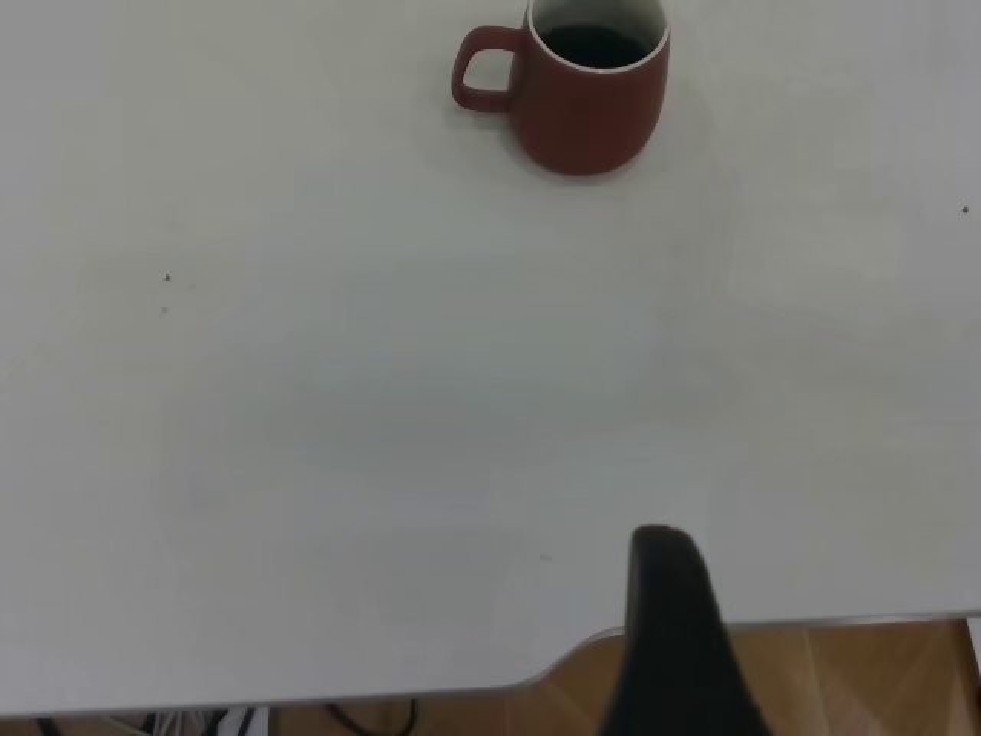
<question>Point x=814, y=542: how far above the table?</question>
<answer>Its height is 0 millimeters.</answer>
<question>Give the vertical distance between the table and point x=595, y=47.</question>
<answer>Its height is 54 millimeters.</answer>
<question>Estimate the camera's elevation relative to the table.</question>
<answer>It's 461 millimeters up.</answer>
